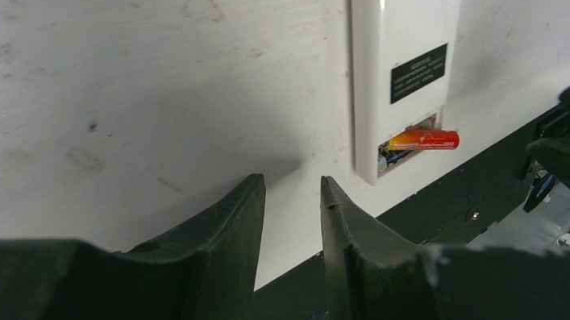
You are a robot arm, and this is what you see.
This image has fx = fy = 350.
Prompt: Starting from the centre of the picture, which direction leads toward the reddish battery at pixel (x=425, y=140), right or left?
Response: right

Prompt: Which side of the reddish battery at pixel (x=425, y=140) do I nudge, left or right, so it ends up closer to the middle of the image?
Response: right

